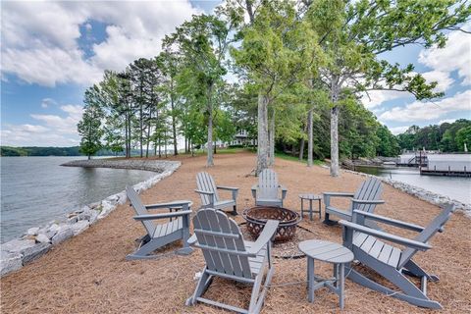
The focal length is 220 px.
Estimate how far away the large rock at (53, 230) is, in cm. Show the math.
Opposite edges: (57, 224), (47, 237)
Physical size ≈ 28.7 cm
Apparent size = √((57 − 47)² + (237 − 224)²) = 16 px
Distance = focal length × physical size ÷ apparent size = 220 × 28.7 ÷ 16 = 394.6 cm
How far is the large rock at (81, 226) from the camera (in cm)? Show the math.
Opposite edges: (73, 233), (89, 222)
Physical size ≈ 36.7 cm
Apparent size = √((89 − 73)² + (233 − 222)²) = 19 px
Distance = focal length × physical size ÷ apparent size = 220 × 36.7 ÷ 19 = 424.9 cm
